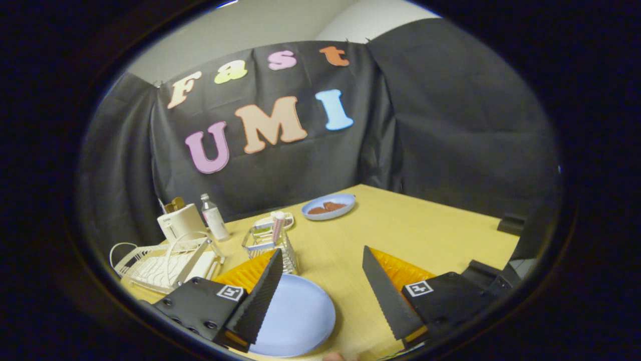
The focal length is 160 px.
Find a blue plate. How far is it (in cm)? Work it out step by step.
Location: (339, 198)
Opposite edges: (302, 213), (355, 201)
Apparent size = √((355 − 302)² + (213 − 201)²) = 54 px
True size ≈ 19.5 cm
Distance from the camera = focal length × true size / apparent size = 160 × 19.5 / 54 = 57.8 cm
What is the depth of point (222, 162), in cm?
83.4
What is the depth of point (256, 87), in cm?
79.9
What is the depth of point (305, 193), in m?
0.928
